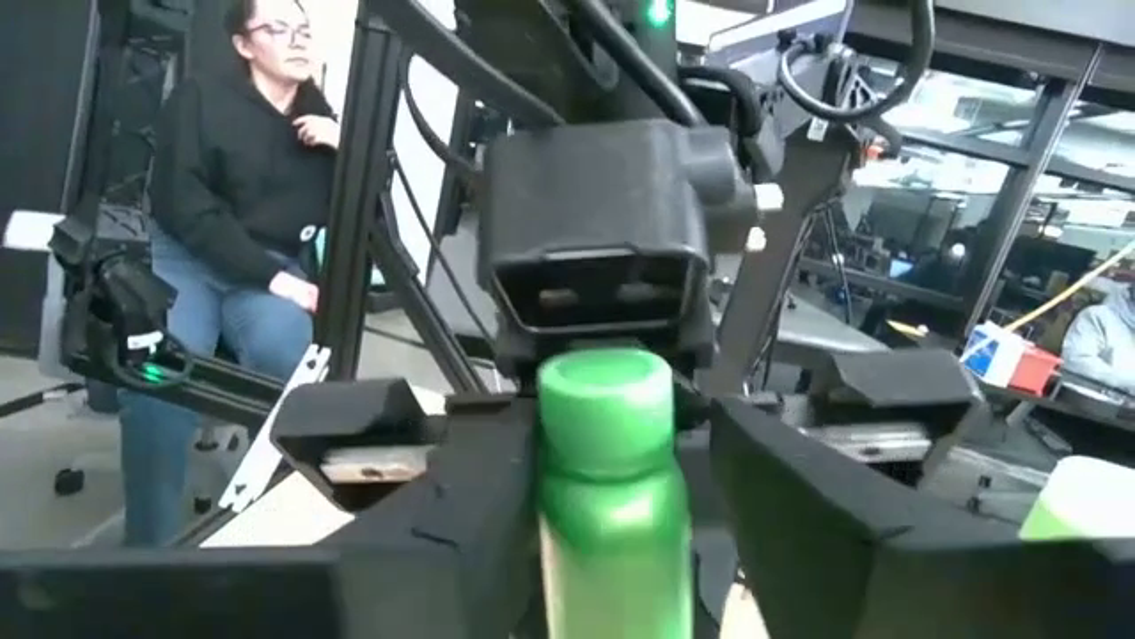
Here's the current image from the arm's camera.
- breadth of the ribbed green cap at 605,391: 0.9 inches
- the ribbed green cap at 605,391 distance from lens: 3.6 inches
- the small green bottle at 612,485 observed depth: 3.7 inches
